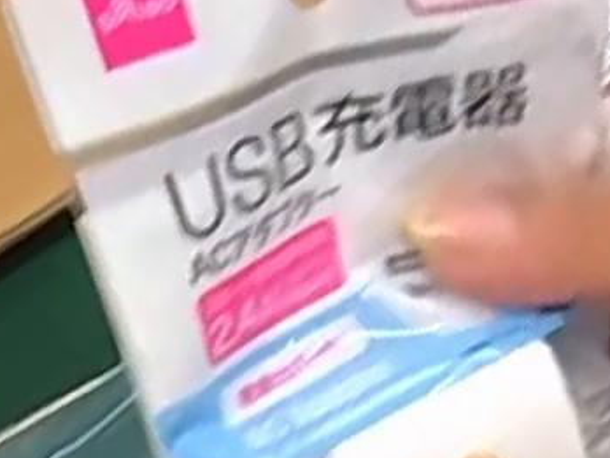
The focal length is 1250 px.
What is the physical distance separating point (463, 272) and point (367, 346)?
2.2 centimetres

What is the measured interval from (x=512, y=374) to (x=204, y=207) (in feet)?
0.21

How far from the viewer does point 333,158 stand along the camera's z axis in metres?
0.21

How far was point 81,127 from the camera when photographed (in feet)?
0.59

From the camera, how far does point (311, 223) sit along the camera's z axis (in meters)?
0.21

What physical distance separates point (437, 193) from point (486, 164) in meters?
0.01

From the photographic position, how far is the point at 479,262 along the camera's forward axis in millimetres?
217

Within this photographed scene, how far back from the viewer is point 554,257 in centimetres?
21.5

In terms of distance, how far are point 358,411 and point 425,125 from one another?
0.05 m

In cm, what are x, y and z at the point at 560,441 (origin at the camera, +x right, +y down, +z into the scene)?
(4.5, 3.7, 21.5)

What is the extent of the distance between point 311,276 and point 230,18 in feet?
0.15

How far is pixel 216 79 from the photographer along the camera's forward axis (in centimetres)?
19.2

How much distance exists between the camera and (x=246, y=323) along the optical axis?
0.20 m

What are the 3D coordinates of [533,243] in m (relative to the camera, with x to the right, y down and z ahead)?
(0.040, 0.002, 0.215)

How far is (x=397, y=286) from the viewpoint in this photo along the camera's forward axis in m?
0.22

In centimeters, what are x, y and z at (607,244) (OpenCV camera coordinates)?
(5.2, 0.3, 21.3)

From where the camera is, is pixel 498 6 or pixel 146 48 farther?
pixel 498 6

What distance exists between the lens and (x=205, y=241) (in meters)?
0.19

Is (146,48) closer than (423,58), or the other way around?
(146,48)

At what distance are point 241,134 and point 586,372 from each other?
0.09 m

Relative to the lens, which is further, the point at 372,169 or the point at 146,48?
the point at 372,169
